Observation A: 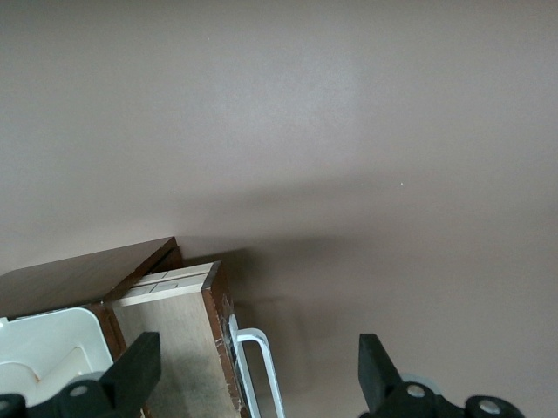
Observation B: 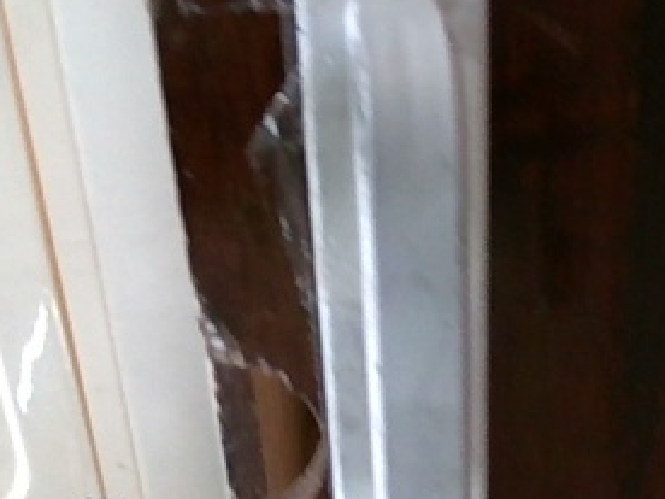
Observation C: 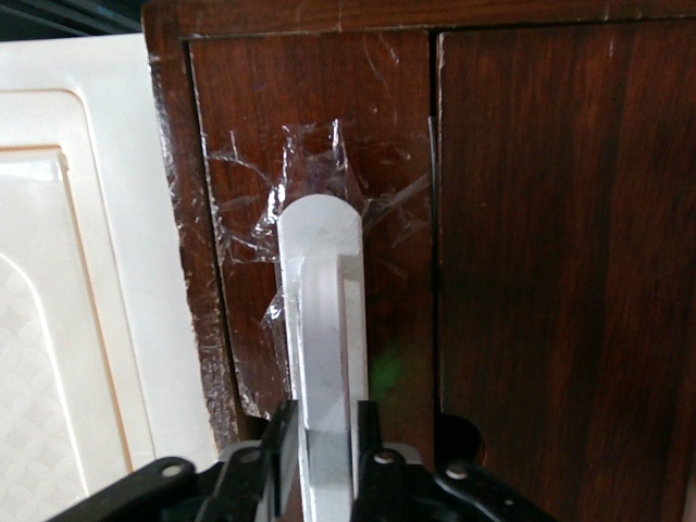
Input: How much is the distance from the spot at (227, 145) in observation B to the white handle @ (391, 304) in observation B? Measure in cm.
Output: 4.5 centimeters.
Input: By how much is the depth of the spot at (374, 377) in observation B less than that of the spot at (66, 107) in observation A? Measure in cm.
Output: 32.9 centimeters.
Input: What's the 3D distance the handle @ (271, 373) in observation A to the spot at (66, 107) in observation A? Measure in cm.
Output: 44.7 centimeters.
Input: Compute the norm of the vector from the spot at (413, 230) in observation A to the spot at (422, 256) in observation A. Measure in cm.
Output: 4.5 centimeters.
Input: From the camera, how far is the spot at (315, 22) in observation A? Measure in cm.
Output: 44.3 centimeters.
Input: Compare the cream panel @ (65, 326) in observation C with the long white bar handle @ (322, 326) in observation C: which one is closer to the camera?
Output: The long white bar handle.
